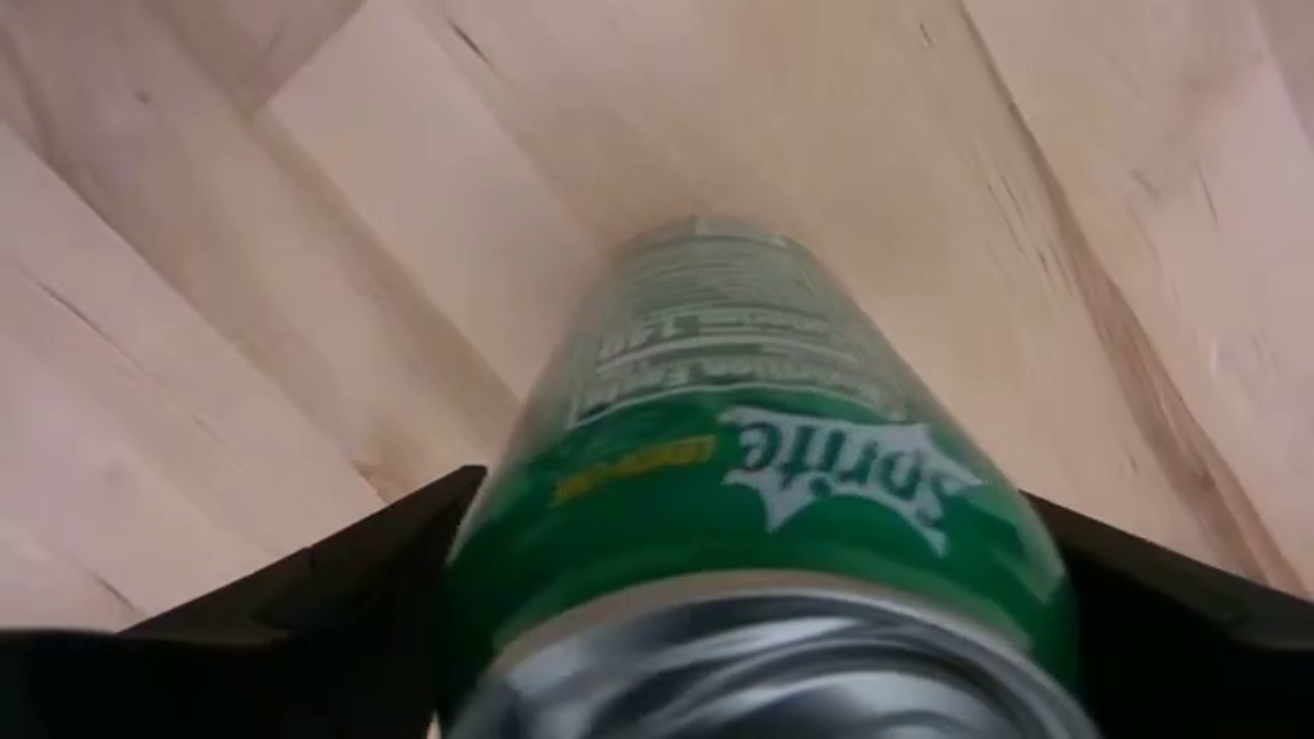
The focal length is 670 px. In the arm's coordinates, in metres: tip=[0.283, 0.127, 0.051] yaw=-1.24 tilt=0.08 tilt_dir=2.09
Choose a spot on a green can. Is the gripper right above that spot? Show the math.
Green can: at (649, 499)
Going straight down, the gripper lands at: (715, 366)
Gap right in the picture ≈ -0.007 m
Gap up in the picture ≈ 0.025 m, ignoring height (the point only appears below the landing spot because of the viewpoint)
Picture right, in the arm's axes = (cos(yaw), sin(yaw)) = (cos(-1.24), sin(-1.24)) = (0.325, -0.946)
Picture up, in the arm's axes = (-sin(yaw), cos(yaw)) = (0.946, 0.325)
Move = gap right × picture right + gap up × picture up = -0.007 × (0.325, -0.946) + 0.025 × (0.946, 0.325) = (0.021, 0.015) m
Goal = tip + move = (0.283, 0.127) + (0.021, 0.015) = (0.304, 0.142) m
Length of the move = √(0.021² + 0.015²) = 0.026 m
Lined up (within 0.02 m)? 0.026 ≥ 0.02, so no
